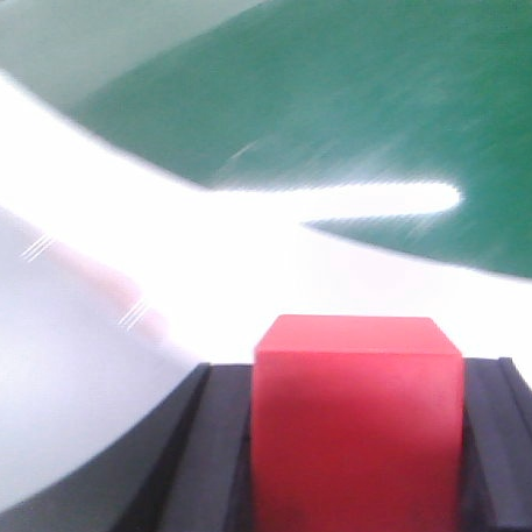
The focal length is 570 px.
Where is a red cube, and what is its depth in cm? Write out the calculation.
Pixel: (359, 395)
Opposite edges: (251, 433), (459, 436)
Span in pixels = sqrt((459 - 251)^2 + (436 - 433)^2) = 208 px
Physical span: about 3.3 cm
Distance = focal length * physical span / span in pixels = 570 * 3.3 / 208 = 9.0 cm
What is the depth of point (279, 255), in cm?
40.2
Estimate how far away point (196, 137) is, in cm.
46.6
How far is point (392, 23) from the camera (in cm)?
53.8
